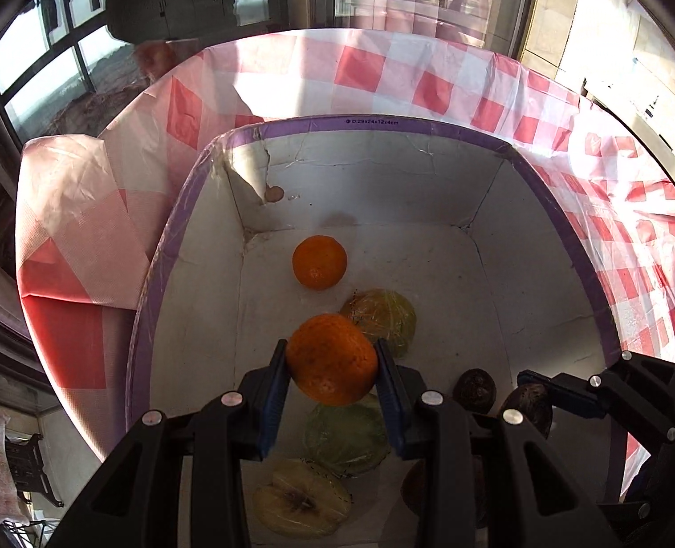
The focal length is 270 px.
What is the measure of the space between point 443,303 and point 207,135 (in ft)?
0.906

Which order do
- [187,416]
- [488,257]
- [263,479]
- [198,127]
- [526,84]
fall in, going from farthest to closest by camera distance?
1. [526,84]
2. [488,257]
3. [198,127]
4. [263,479]
5. [187,416]

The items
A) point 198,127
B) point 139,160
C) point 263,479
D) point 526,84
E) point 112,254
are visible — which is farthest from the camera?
point 526,84

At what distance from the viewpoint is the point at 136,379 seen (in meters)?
0.090

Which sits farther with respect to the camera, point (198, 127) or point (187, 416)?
point (198, 127)

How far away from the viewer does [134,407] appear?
8.3 cm

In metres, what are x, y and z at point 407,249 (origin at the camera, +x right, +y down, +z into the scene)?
(0.068, -0.024, 0.263)

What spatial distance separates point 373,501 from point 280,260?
0.224 m

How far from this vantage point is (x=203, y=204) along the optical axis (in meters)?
0.161

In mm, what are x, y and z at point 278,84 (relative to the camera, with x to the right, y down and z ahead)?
(-67, -220, 259)

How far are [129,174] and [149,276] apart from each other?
0.192 ft

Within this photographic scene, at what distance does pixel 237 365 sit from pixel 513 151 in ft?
0.953

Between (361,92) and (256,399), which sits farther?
(361,92)

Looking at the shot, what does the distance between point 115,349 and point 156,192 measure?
9.5 cm

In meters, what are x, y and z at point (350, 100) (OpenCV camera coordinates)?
(0.017, -0.221, 0.300)

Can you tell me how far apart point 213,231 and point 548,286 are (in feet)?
0.836

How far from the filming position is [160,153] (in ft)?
0.482

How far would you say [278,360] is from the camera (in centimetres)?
10.0

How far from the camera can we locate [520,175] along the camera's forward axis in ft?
0.589

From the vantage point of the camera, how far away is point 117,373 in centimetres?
9.0

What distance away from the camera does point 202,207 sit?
0.525 feet

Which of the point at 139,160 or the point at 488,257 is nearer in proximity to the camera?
the point at 139,160

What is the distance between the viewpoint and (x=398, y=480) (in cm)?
16.2
